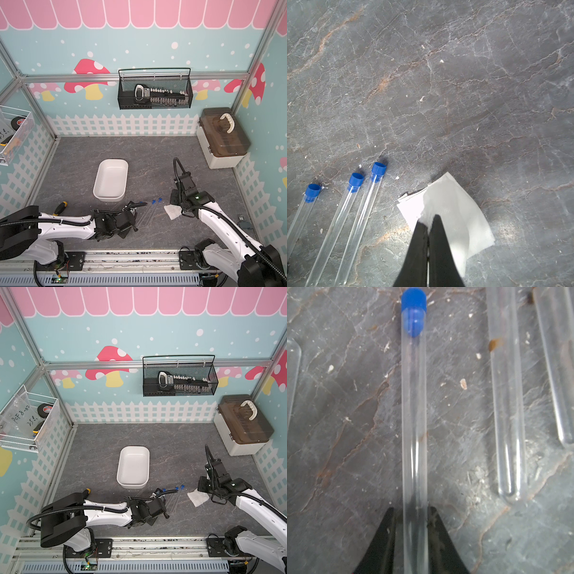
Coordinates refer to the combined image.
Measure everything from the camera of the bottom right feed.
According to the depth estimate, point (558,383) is 107 mm from the camera.
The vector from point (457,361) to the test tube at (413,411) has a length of 40 mm.
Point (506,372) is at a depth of 105 mm.
